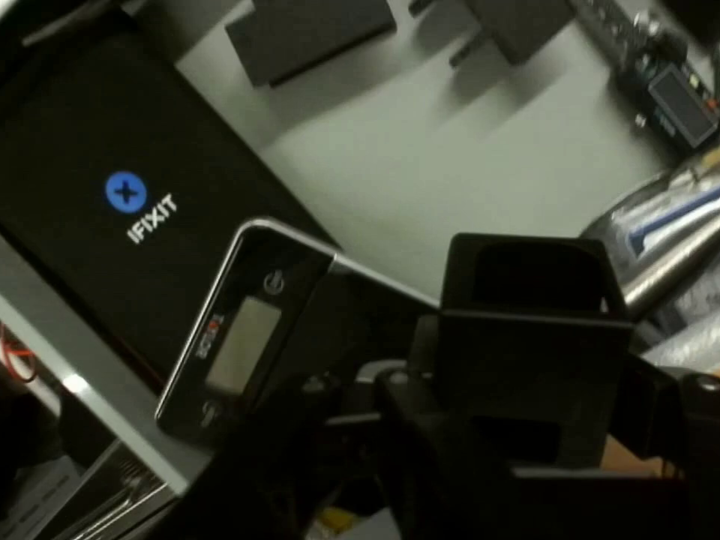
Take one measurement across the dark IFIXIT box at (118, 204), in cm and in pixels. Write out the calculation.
True span ~ 13.9 cm
Opposite edges: (44, 275), (215, 113)
Span in pixels = sqrt((215 - 44)**2 + (275 - 113)**2) = 236 px
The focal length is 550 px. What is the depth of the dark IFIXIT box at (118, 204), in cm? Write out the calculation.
Distance from the camera = focal length * true span / span in pixels = 550 * 13.9 / 236 = 32.4 cm
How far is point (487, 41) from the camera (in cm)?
29.4
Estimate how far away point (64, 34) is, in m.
0.29
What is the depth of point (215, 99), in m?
0.31
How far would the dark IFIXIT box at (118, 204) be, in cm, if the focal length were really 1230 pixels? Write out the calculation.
Distance from the camera = focal length * true span / span in pixels = 1230 * 13.9 / 236 = 72.4 cm
